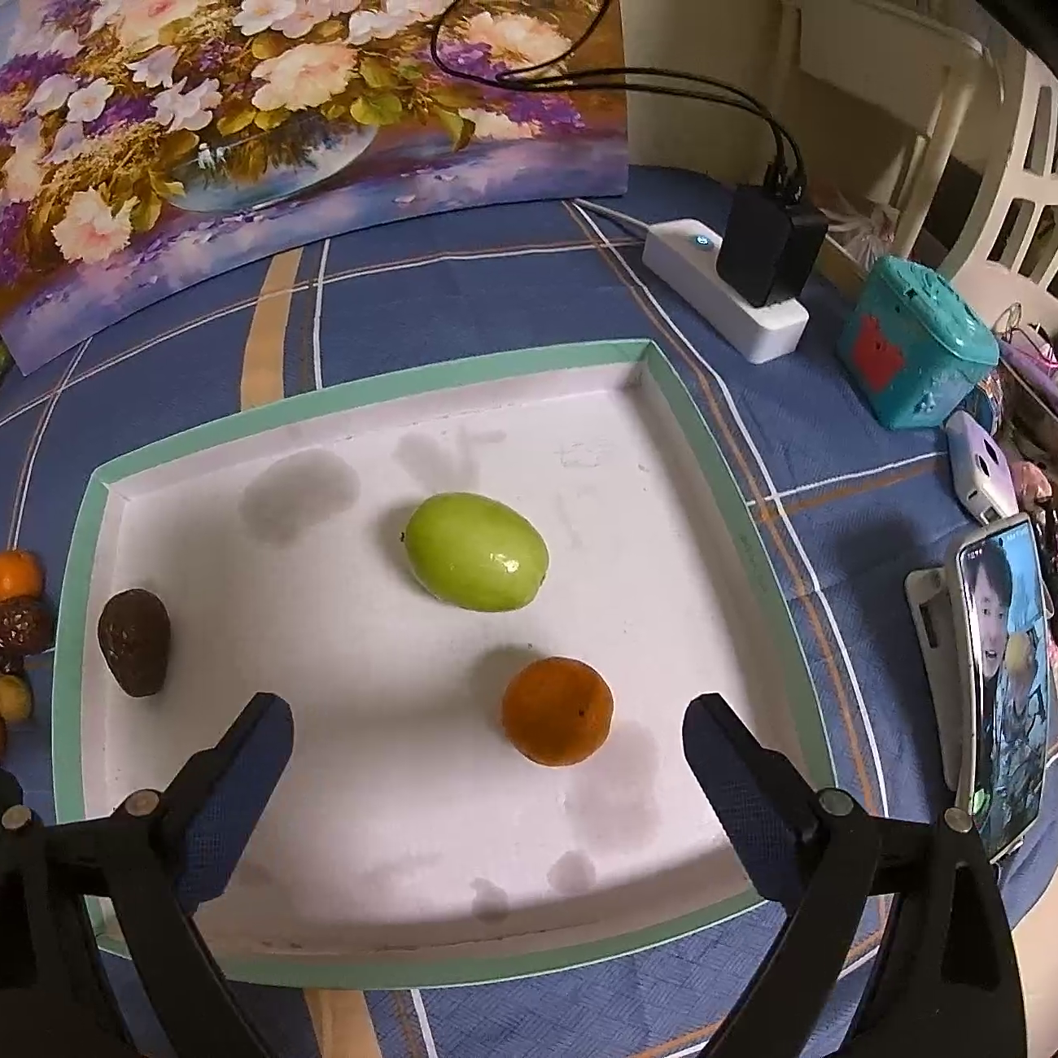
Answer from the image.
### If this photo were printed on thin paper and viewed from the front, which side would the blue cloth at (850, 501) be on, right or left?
Right

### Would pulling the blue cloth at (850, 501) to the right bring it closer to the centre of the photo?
No

